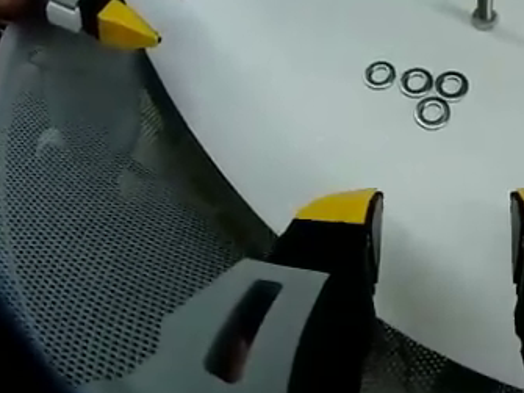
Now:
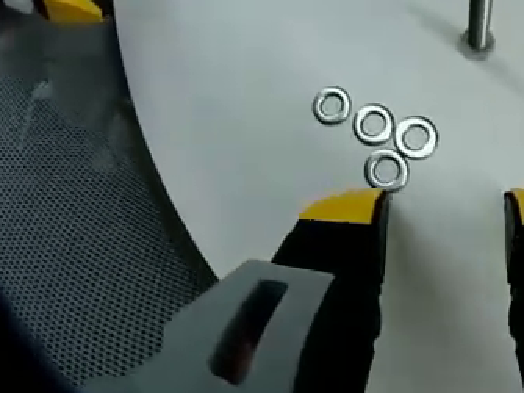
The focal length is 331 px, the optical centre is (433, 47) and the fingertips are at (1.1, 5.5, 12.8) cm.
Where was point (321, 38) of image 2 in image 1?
[360, 30]
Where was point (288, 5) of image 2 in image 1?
[326, 12]
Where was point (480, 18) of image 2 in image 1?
out of view
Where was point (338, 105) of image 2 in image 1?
[384, 74]
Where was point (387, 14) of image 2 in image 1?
[410, 7]
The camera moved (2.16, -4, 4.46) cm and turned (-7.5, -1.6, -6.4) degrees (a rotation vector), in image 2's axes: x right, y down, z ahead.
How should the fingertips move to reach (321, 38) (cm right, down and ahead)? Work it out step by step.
Match in image 1: (360, 30)
Lens distortion: small
Without the rotation = (360, 30) rotated by (7.5, 1.6, 6.4) degrees = (373, -21)
Disparity in y = -21 - 38 = -59 px
Pixels from centre = -21 - 47 = -68 px
Depth = (focal length * move down - pixels from centre * move ahead) / disparity = (331 * (-4) - (-68) * 4.46) / (-59) = (-1324 - (-303.28)) / (-59) = -1020.72 / (-59) = 17.3 cm
Right of the camera: about -6.1 cm
Down from the camera: about -0.5 cm
Offset = (right, down, depth) - fingertips = (-6.1, -0.5, 17.3) - (1.1, 5.5, 12.8) = (-7.2, -6.0, 4.5) cm
Is that point where the fingertips would close? no
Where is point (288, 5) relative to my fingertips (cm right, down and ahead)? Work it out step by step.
Match in image 1: (326, 12)
Lens distortion: too large to triangulate
Depth by eye: about 18.8 cm
Right of the camera: about -8.9 cm
Down from the camera: about -2.6 cm
Offset = (right, down, depth) - fingertips = (-8.9, -2.6, 18.8) - (1.1, 5.5, 12.8) = (-10.0, -8.1, 6.0) cm
Is that point where the fingertips would close? no
